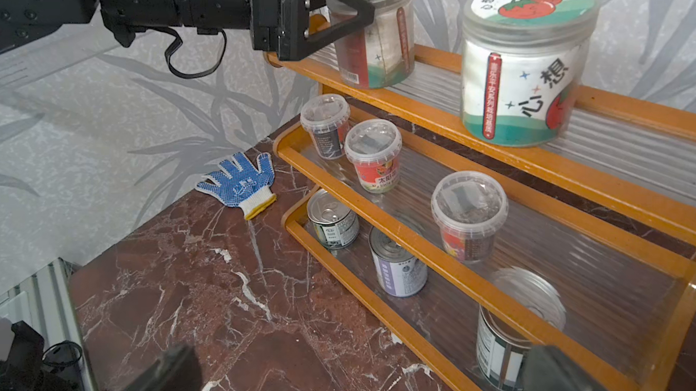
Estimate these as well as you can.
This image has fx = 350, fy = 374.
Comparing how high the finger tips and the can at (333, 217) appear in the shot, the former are lower.
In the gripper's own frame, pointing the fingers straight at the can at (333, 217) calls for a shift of 0.047 m to the left and 0.222 m down.
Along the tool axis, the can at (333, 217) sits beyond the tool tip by 0.377 m.
